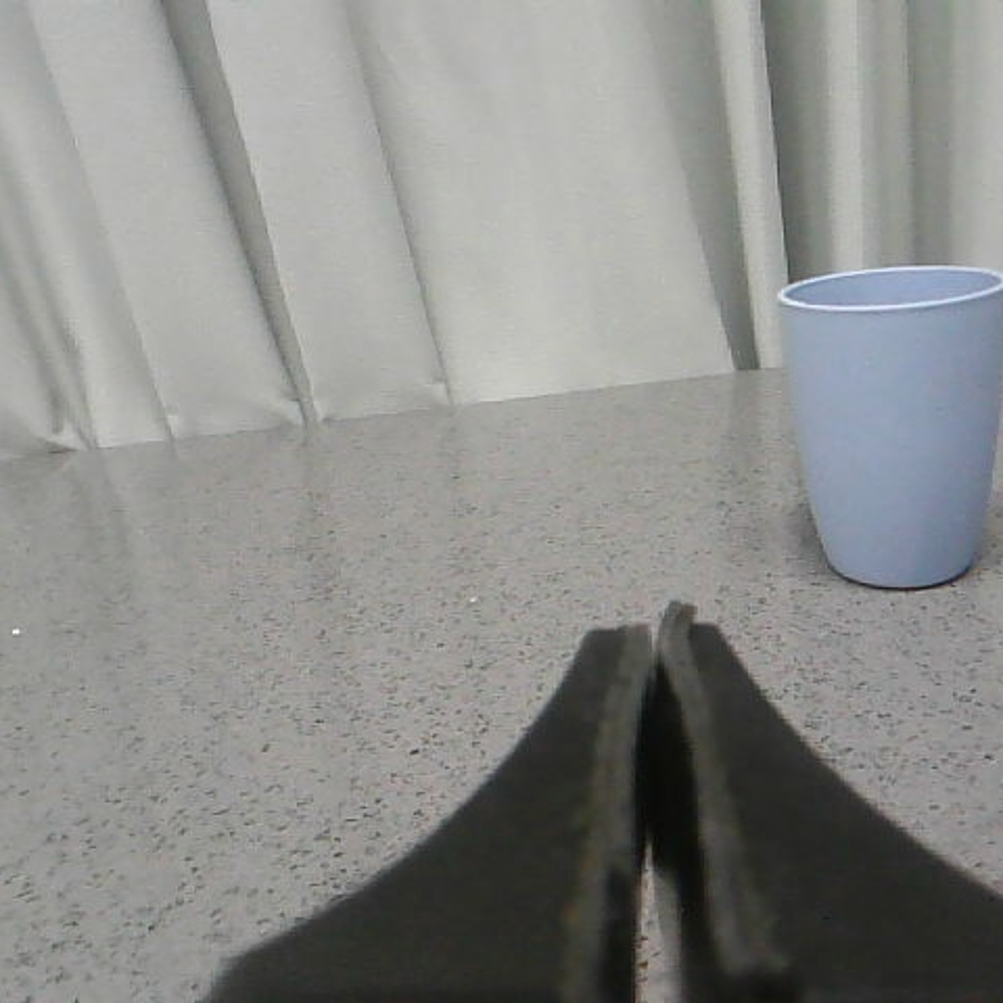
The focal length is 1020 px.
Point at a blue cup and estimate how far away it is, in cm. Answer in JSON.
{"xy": [895, 350], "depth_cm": 32.9}
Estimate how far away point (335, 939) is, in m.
0.061
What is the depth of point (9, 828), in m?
0.286
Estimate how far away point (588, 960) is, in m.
0.060
